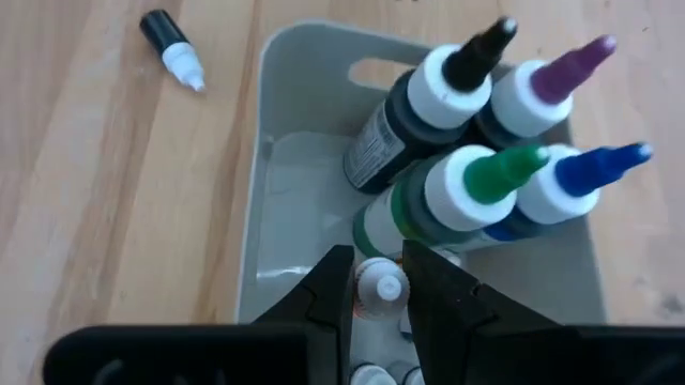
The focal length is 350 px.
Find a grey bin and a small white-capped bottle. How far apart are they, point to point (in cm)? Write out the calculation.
Grey bin: at (317, 106), depth ≈ 18.2 cm
Small white-capped bottle: at (381, 281), depth ≈ 9.1 cm
Difference across the image ≈ 7.2 cm
Depth difference = 18.2 - 9.1 = 9.1 cm
Total distance = √(difference across the image² + depth difference²) = √(7.2² + 9.1²) = 11.6 cm
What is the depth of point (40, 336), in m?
0.149
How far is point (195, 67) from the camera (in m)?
0.190
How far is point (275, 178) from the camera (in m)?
0.194
